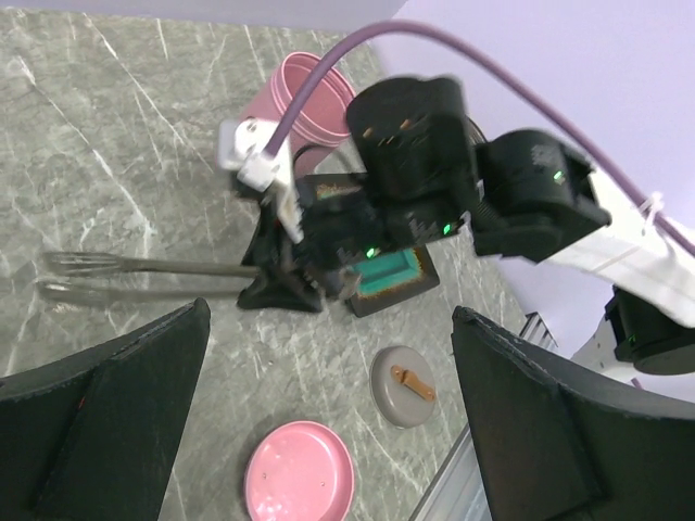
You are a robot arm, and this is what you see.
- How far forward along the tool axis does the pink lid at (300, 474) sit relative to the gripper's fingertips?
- 1.0 in.
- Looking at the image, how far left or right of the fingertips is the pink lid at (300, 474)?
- Left: 1.6 in.
